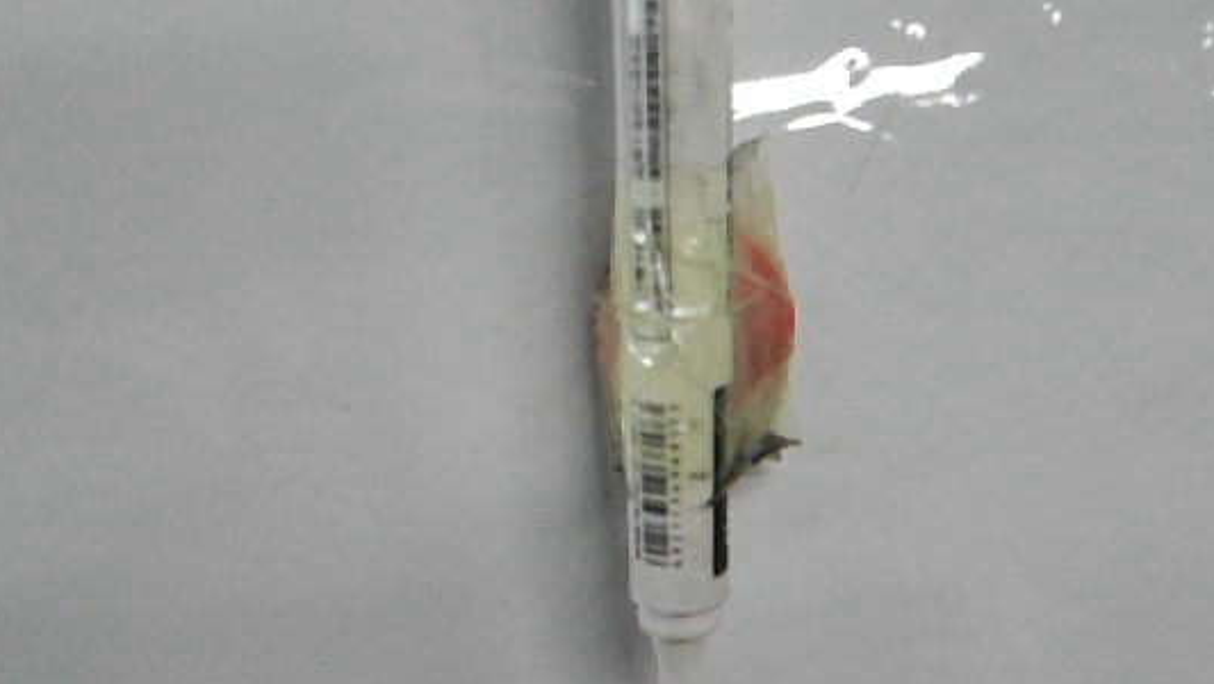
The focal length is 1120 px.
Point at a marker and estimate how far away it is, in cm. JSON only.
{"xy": [673, 23], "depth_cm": 14.1}
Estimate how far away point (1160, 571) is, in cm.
20.0
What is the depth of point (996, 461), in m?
0.188
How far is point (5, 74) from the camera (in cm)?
14.8
